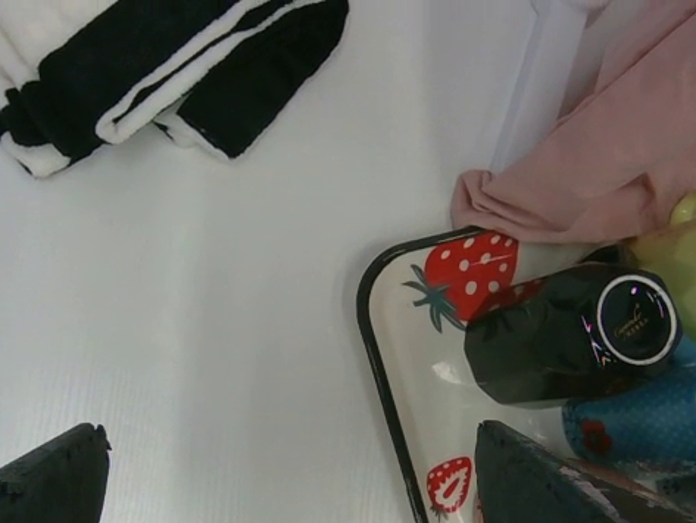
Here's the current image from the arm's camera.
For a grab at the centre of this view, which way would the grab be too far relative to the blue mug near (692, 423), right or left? Left.
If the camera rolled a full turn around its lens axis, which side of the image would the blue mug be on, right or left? Right.
